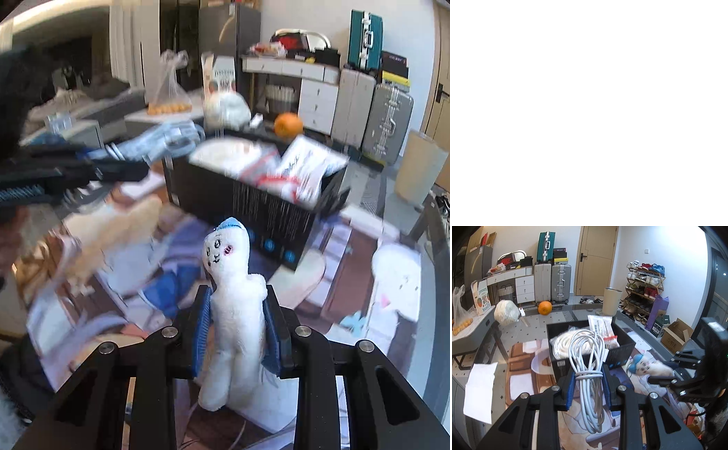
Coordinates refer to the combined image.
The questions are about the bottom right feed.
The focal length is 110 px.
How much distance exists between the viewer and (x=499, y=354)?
25.57 inches

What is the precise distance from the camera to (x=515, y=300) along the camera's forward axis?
4.847 feet

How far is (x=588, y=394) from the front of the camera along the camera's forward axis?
0.303ft

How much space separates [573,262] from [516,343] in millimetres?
2265

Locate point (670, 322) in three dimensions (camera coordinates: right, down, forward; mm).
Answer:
(1205, -273, 1234)

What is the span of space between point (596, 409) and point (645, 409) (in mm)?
50

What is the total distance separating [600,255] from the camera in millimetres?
1863

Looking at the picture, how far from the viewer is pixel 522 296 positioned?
4.803ft

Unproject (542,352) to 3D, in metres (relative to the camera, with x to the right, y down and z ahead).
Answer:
(-0.124, 0.032, 0.256)

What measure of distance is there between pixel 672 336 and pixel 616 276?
1.99 metres

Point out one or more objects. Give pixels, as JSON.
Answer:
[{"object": "cable", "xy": [588, 364]}]

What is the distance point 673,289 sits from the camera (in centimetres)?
104.4

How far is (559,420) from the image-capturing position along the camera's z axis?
0.14m

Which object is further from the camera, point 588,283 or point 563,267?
point 588,283

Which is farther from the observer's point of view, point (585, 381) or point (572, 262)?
point (572, 262)

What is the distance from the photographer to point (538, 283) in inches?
56.80

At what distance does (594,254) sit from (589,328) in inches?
96.97

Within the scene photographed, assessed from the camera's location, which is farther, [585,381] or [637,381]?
[637,381]
